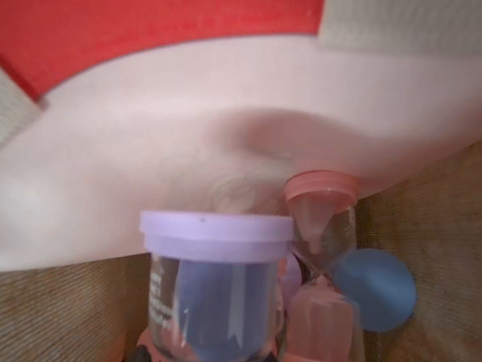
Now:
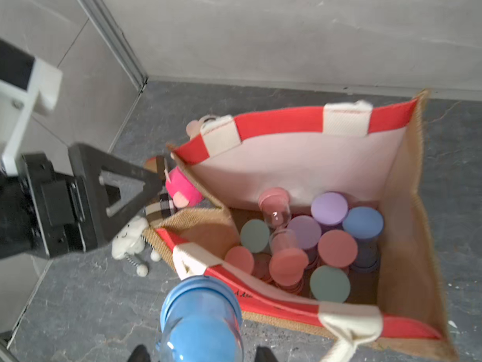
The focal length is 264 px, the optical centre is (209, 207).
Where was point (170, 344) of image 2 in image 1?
moved
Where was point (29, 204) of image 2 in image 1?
moved
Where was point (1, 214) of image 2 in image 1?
moved
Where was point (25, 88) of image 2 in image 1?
moved
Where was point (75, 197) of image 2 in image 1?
moved
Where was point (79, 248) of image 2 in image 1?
moved
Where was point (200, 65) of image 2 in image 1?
out of view
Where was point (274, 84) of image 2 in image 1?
out of view
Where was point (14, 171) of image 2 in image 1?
moved
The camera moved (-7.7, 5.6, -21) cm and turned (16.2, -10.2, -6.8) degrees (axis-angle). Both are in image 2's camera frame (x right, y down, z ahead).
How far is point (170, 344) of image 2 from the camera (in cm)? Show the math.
Match in image 1: it moved, so can't triangulate
Estimated depth ≈ 9.1 cm
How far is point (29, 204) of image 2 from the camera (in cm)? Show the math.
Match in image 1: it moved, so can't triangulate
Estimated depth ≈ 18.0 cm
